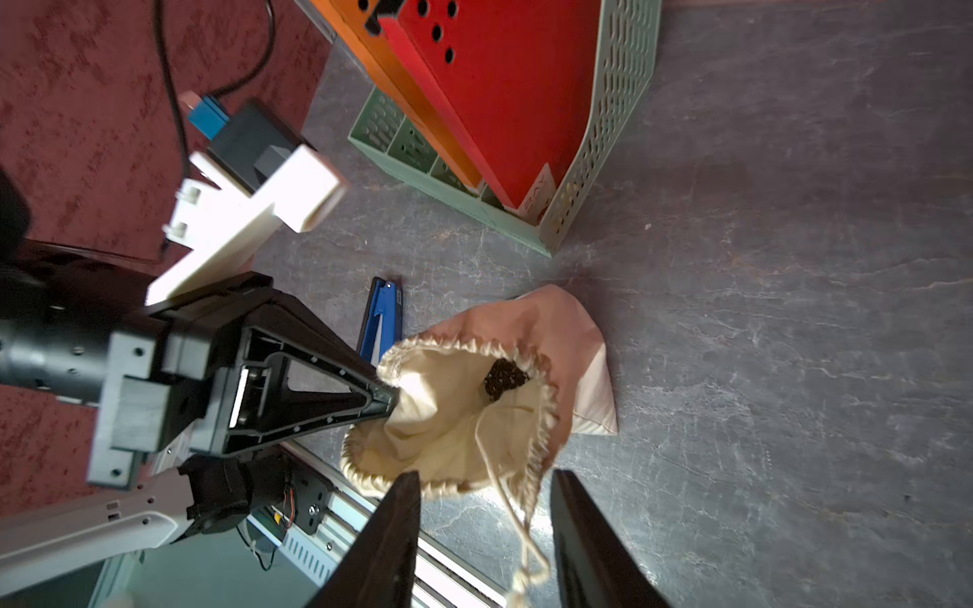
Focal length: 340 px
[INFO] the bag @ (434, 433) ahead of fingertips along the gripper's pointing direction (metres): 0.075
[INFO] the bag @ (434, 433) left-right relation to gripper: left
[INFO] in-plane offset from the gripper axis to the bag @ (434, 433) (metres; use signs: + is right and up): -0.027, -0.060
